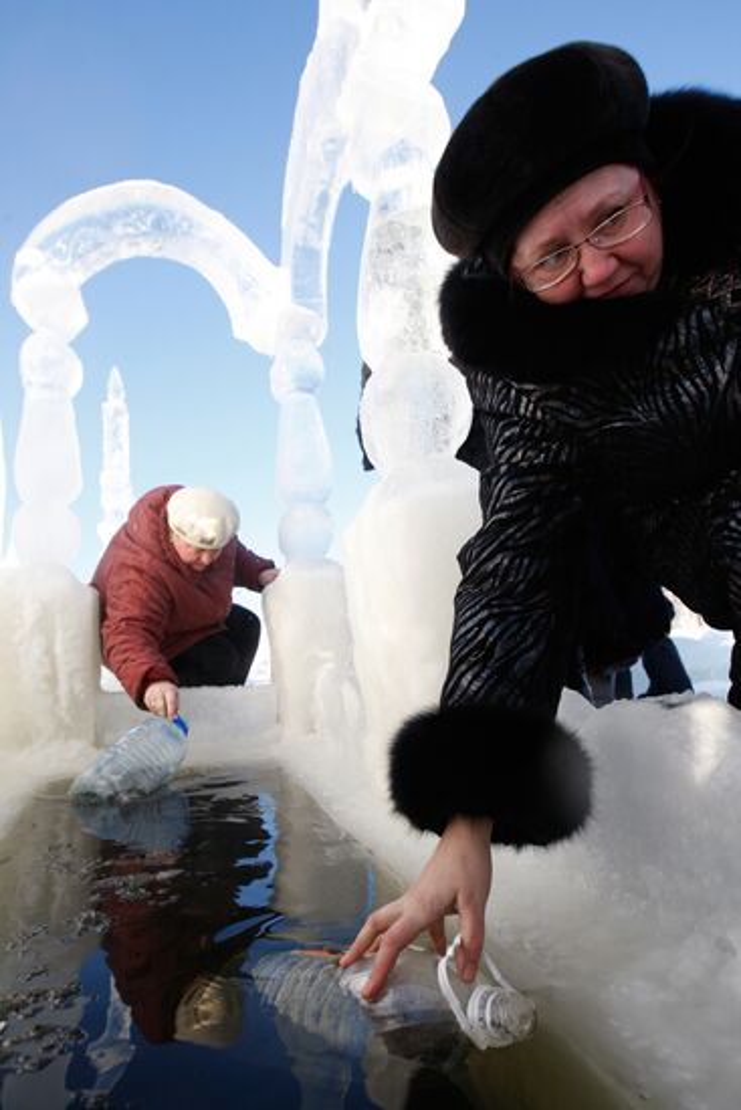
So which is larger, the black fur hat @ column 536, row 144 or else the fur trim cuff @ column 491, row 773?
the black fur hat

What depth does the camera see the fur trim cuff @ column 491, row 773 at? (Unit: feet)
4 feet

